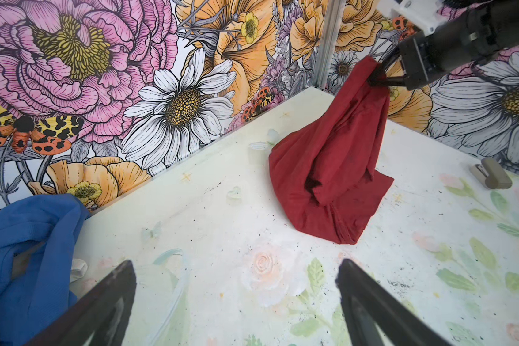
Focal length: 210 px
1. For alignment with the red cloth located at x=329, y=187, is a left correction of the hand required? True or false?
false
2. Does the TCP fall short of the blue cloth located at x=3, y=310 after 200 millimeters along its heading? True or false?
false
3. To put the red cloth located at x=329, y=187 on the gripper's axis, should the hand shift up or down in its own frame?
down
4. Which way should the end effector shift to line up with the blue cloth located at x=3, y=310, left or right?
left
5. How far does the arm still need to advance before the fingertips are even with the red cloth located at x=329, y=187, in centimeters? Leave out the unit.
27.6
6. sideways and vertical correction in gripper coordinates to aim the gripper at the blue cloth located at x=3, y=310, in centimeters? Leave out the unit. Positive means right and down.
-33.9, 23.4
